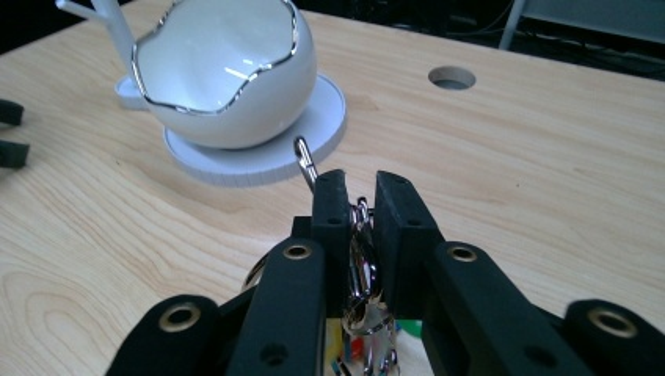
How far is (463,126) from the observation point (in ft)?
1.02

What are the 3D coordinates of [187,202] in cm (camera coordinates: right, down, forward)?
(-11.3, 1.2, 26.5)

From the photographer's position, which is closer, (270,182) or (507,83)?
(270,182)

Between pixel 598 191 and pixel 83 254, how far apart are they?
377 millimetres

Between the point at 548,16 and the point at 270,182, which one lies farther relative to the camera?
the point at 548,16

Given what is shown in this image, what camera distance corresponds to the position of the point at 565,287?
0.20 m

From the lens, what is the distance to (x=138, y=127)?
33.4cm

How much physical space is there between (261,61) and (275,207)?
140mm

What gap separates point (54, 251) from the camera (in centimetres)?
24.2

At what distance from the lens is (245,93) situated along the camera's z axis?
0.22m

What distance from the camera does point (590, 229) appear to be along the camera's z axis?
0.23 meters

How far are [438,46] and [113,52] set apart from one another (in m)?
0.42

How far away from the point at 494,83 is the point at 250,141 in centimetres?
26.2

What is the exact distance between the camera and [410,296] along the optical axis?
0.08 meters

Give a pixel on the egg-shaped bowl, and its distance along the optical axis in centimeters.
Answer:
[223,74], 31.0 centimeters

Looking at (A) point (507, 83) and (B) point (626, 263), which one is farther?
(A) point (507, 83)

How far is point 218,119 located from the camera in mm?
227

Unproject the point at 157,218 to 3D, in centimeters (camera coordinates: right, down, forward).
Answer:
(-13.1, 2.3, 25.6)
